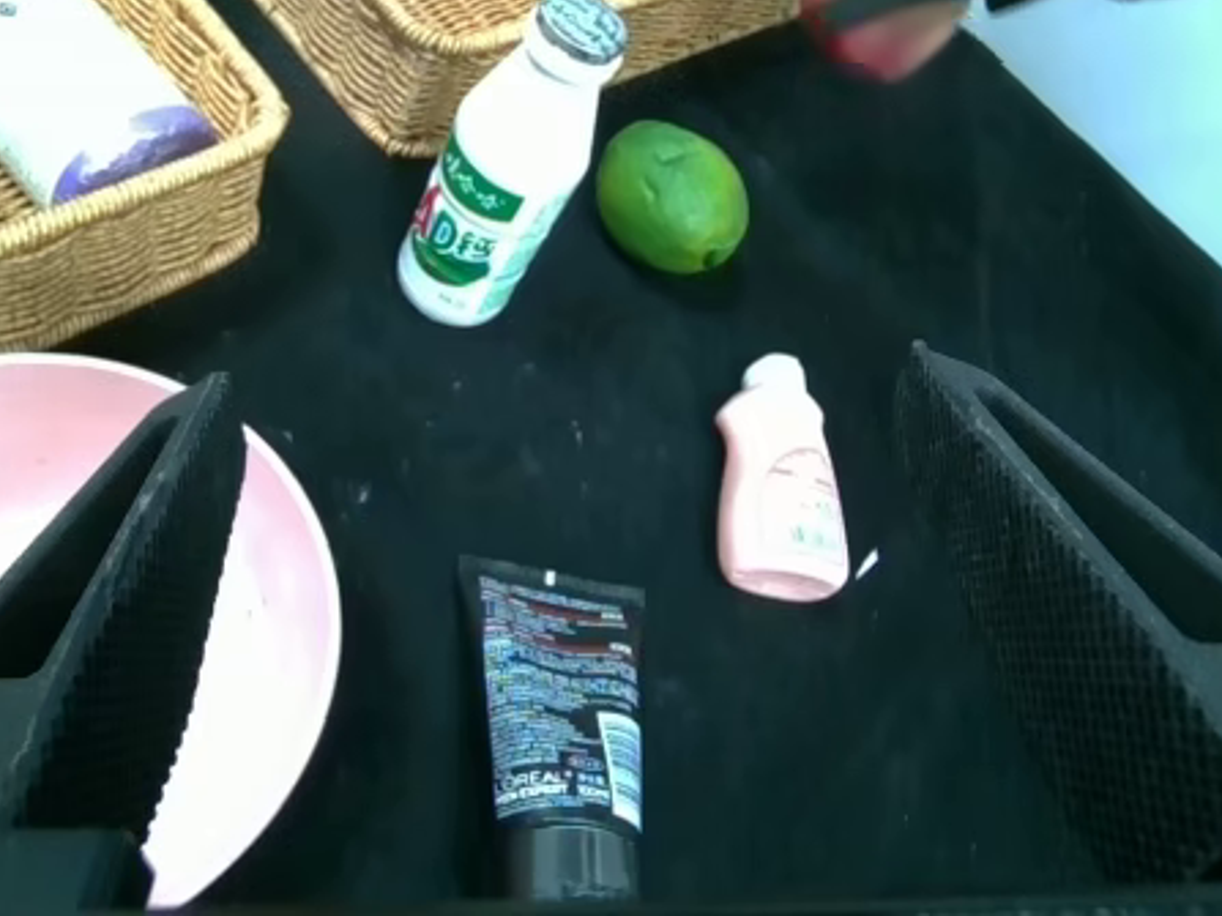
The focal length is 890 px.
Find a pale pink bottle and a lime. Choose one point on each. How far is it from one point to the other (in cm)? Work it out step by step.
Pale pink bottle: at (783, 542), depth ≈ 35.3 cm
Lime: at (673, 206), depth ≈ 40.3 cm
Difference in the image plane ≈ 15.0 cm
Depth difference = 40.3 - 35.3 = 5.0 cm
Straight-line distance = sqrt(difference in the image plane^2 + depth difference^2) = sqrt(15.0^2 + 5.0^2) = 15.8 cm
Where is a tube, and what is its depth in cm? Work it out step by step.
Location: (553, 619)
Opposite edges: (490, 728), (638, 728)
Size in pixels = 638 - 490 = 148 px
True size ≈ 5.0 cm
Distance = focal length * true size / size in pixels = 890 * 5.0 / 148 = 30.1 cm
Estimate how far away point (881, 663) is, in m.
0.372
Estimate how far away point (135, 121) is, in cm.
29.7
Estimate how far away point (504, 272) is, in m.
0.351
